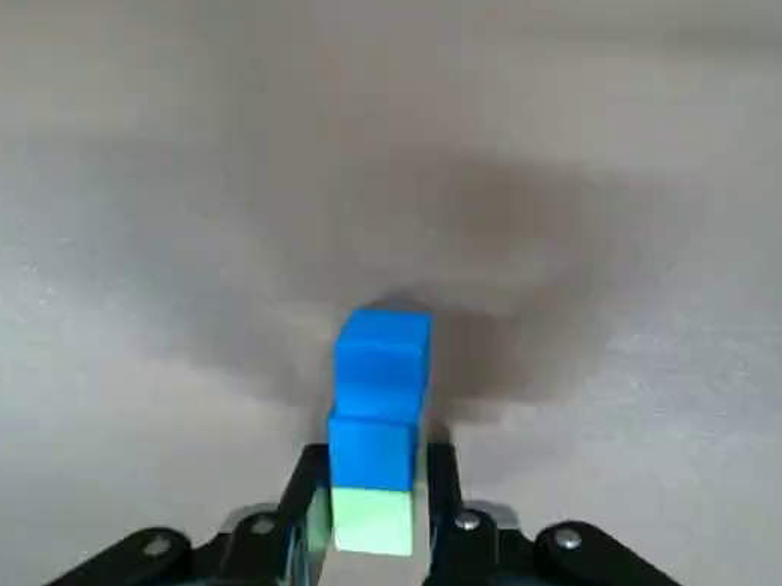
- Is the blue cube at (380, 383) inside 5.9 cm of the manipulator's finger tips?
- yes
